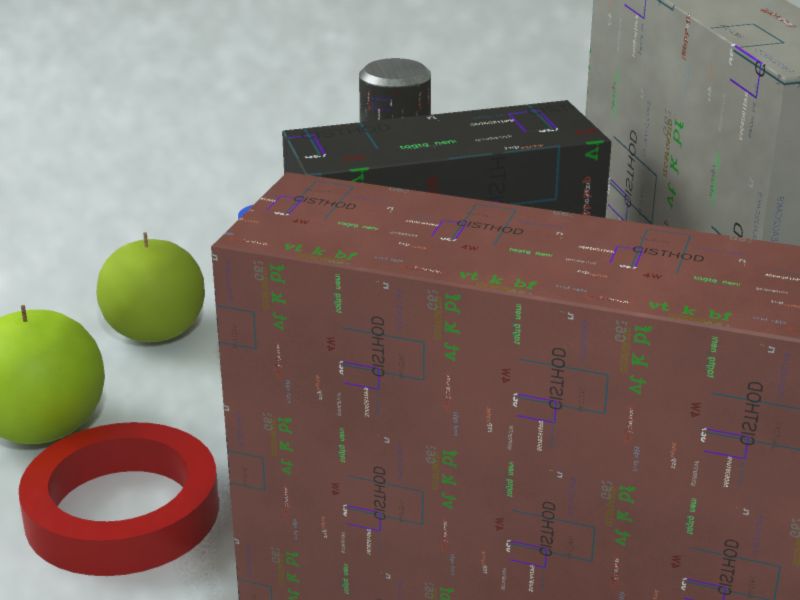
3D dist pixel (x=168, y=513) to pixel (x=390, y=225) - 34 cm
estimated 3D distance, pixel (x=422, y=47) to pixel (x=109, y=283) - 65 cm
pixel (x=422, y=47) distance from viewpoint - 145 cm
